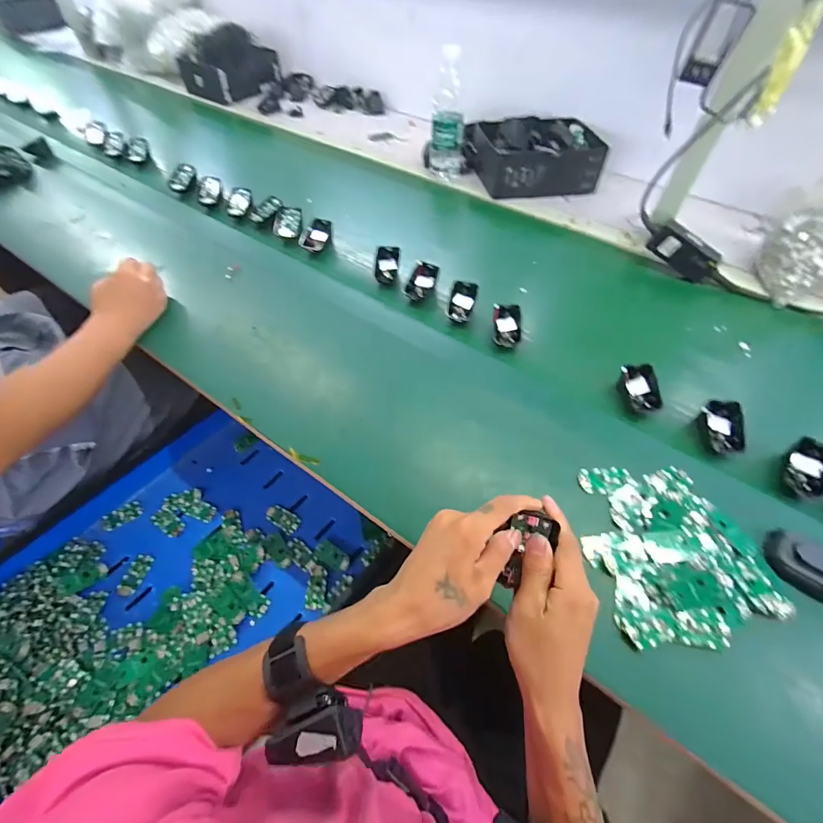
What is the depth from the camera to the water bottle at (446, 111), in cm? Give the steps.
Edges: (450, 44), (444, 178)
Physical size across the line of sight ≈ 28.7 cm
Size in the image = √((450 − 444)² + (178 − 44)²) = 134 px
Focal length ≈ 390 px
Distance from the camera = focal length × physical size / size in the image = 390 × 28.7 / 134 = 83.5 cm
